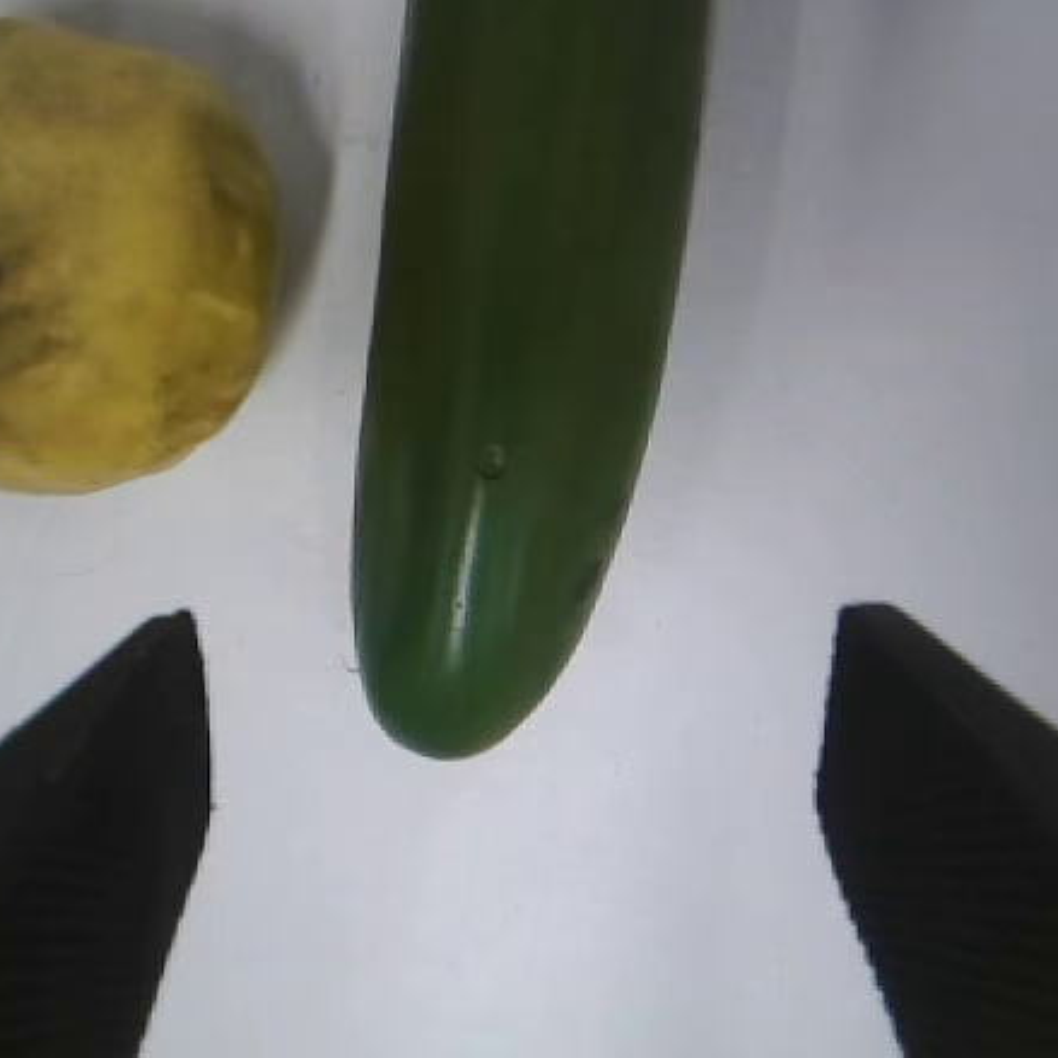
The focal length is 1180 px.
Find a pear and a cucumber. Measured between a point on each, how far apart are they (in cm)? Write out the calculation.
Pear: pixel (39, 263), depth: about 15.9 cm
Cucumber: pixel (531, 312), depth: about 17.6 cm
Difference across the image: about 6.6 cm
Depth difference = 17.6 - 15.9 = 1.7 cm
Straight-line distance = sqrt(difference across the image^2 + depth difference^2) = sqrt(6.6^2 + 1.7^2) = 6.8 cm
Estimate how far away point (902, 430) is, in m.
0.209
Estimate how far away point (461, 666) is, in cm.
18.9
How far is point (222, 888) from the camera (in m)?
0.237
